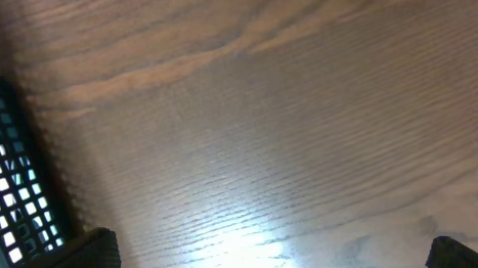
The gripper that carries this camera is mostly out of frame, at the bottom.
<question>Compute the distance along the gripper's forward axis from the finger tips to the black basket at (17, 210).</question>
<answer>Around 12 cm to go.</answer>
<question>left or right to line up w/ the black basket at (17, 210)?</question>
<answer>That's left.</answer>
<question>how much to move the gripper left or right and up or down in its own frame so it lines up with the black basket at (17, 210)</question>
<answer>Shift 19 cm to the left and 8 cm down.</answer>
